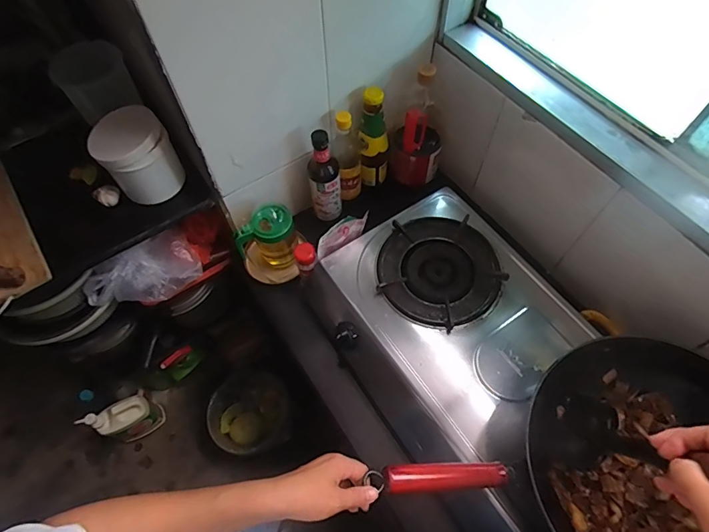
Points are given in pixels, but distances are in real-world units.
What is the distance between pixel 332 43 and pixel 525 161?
17.54 inches

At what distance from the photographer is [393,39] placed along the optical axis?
791 mm

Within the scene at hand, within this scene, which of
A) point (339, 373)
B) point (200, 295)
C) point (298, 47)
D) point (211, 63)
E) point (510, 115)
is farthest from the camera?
point (200, 295)

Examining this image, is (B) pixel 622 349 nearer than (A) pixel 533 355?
Yes

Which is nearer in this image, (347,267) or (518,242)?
(347,267)

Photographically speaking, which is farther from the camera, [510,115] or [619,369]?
[510,115]

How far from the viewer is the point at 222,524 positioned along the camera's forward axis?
0.43m

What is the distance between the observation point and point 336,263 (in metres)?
0.87

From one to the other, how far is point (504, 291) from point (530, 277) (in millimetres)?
78

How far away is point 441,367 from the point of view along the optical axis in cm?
72.2

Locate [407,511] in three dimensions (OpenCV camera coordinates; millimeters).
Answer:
(147, 683, 1194)

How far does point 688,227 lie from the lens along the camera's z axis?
24.65 inches

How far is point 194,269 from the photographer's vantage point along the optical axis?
3.039ft

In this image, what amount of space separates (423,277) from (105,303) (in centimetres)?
68.0

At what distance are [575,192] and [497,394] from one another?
430 mm

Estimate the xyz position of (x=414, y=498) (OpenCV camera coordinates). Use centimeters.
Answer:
(16.7, 64.6, 119.4)

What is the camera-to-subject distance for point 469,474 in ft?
1.71

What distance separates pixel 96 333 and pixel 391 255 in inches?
28.57

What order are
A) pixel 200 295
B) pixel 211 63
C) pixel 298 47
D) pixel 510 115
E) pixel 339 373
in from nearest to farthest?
pixel 211 63, pixel 298 47, pixel 510 115, pixel 339 373, pixel 200 295

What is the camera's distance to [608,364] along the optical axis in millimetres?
656

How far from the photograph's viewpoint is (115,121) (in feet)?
2.54

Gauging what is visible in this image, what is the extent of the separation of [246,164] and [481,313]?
20.43 inches

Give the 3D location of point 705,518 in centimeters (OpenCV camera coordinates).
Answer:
(23.5, 16.9, 28.7)
